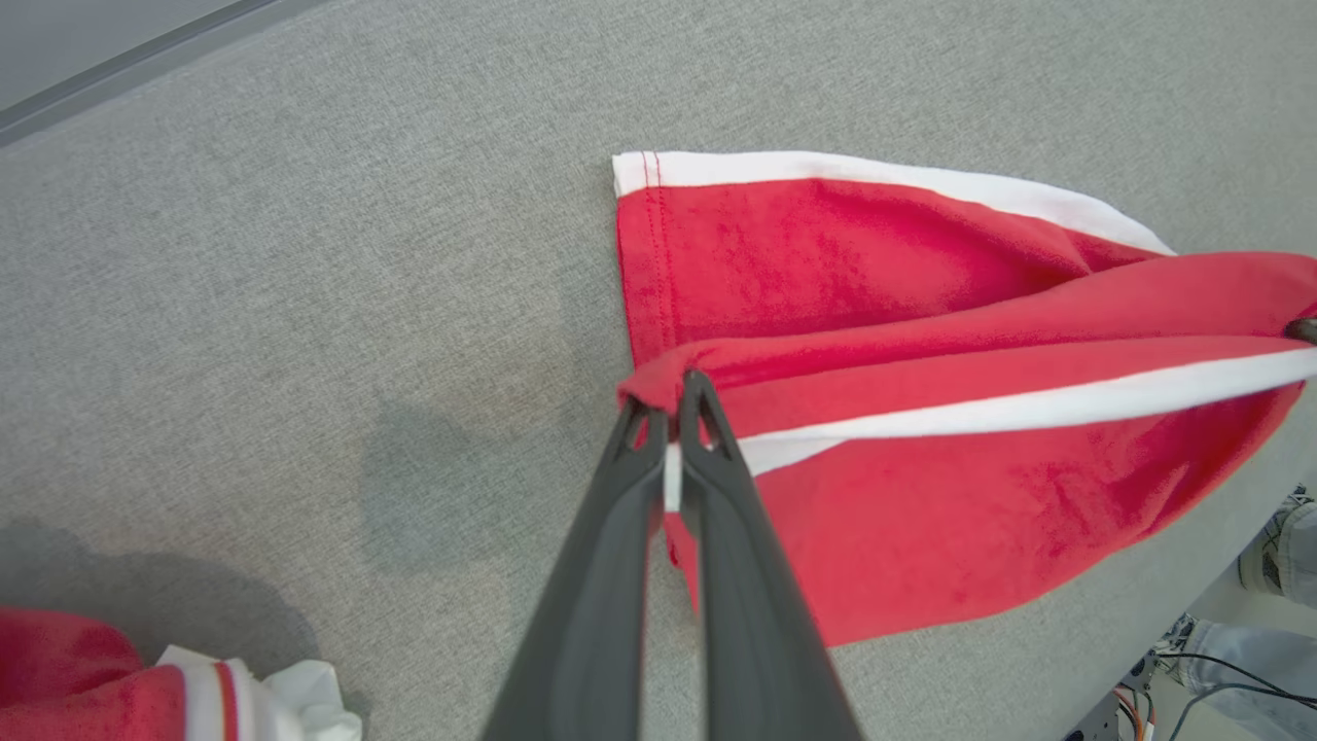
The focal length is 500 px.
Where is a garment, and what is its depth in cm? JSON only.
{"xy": [1003, 379], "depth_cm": 15.4}
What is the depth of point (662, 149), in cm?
20.4
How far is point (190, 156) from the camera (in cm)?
17.4
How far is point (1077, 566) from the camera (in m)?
0.233
